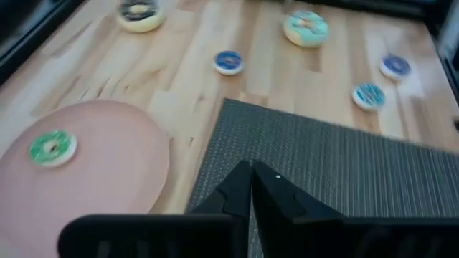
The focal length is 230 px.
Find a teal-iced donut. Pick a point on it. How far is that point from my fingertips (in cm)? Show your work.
Where the fingertips would meet: pixel (252, 172), depth ~ 11.0 cm
Teal-iced donut: pixel (305, 25), depth ~ 43.0 cm
Forward = object depth - fingertip depth = 43.0 - 11.0 = 32.0 cm
Right of the fingertips ~ 12.7 cm
Down from the fingertips ~ -21.7 cm
Total distance = sqrt(forward**2 + right**2 + down**2) = sqrt(32.0**2 + 12.7**2 + (-21.7)**2) = 40.7 cm
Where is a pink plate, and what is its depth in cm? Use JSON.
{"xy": [109, 181], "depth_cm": 28.0}
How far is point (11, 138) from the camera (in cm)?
30.5
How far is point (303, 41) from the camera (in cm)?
42.5
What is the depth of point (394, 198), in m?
0.296
